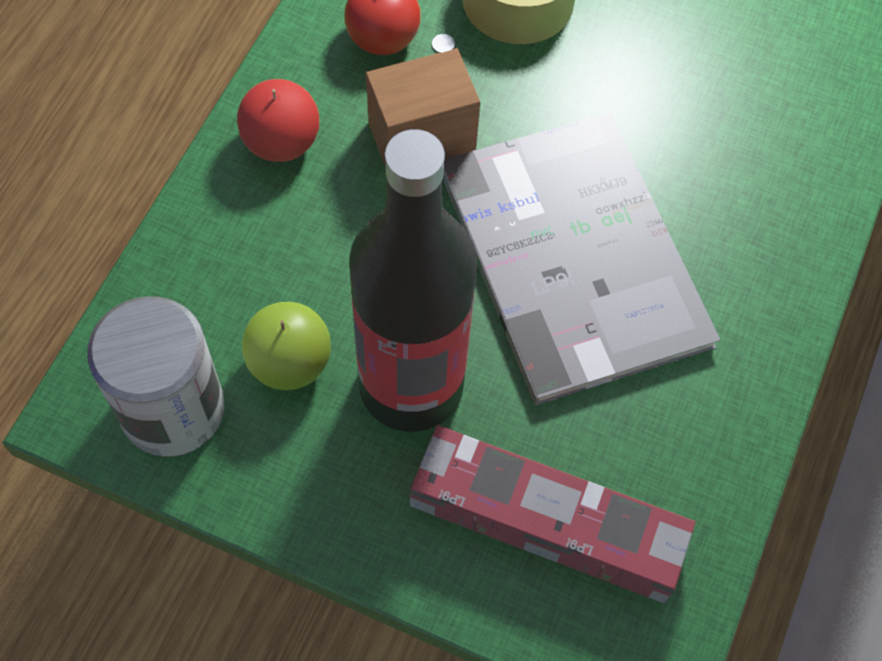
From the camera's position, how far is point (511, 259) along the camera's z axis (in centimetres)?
95.5

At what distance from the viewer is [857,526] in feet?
4.353

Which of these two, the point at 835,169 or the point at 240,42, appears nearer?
the point at 835,169

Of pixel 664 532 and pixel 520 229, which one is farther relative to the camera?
pixel 520 229

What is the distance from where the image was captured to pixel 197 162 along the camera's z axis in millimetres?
1001

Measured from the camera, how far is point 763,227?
38.96 inches

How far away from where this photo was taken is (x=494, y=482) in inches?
33.66

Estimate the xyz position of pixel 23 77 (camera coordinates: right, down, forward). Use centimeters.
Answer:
(-57.5, -34.9, 176.4)

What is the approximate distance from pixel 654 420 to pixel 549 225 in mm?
168

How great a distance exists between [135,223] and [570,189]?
2.790ft

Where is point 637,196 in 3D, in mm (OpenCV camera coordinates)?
(150, -103, 982)

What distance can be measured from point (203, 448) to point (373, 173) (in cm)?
25.6

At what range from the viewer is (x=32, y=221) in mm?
1668

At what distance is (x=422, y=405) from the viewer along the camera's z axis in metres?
0.866

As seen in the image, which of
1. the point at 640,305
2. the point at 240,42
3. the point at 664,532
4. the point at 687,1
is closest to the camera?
the point at 664,532

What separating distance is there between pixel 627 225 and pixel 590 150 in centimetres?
7.2

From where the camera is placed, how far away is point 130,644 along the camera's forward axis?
1.441m
